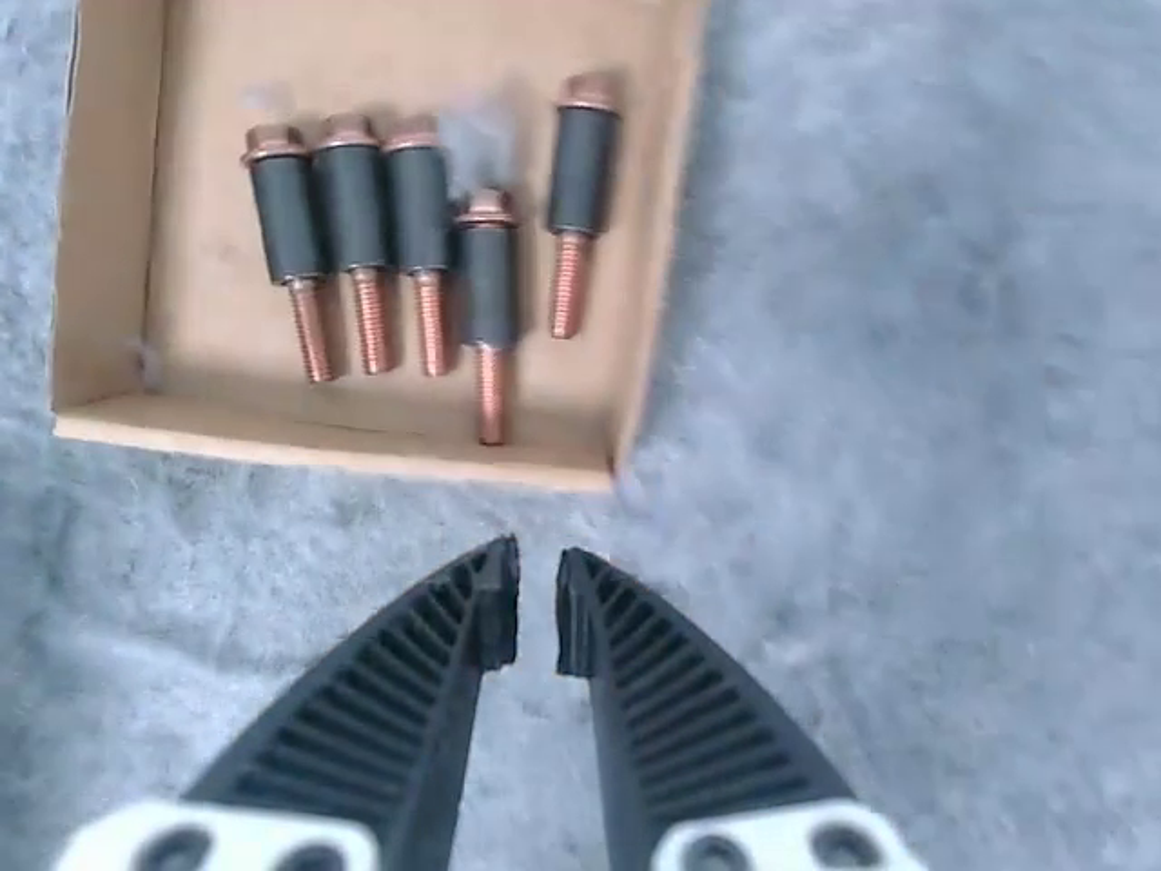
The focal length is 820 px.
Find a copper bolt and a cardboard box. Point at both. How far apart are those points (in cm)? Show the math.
Copper bolt: at (303, 289), depth ≈ 25.5 cm
Cardboard box: at (175, 352), depth ≈ 26.0 cm
Gap in the image plane ≈ 4.7 cm
Depth gap = 26.0 - 25.5 = 0.5 cm
Straight-line distance = √(gap in the image plane² + depth gap²) = √(4.7² + 0.5²) = 4.7 cm
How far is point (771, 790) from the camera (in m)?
0.082
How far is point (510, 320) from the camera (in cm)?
25.1
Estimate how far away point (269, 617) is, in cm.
26.5
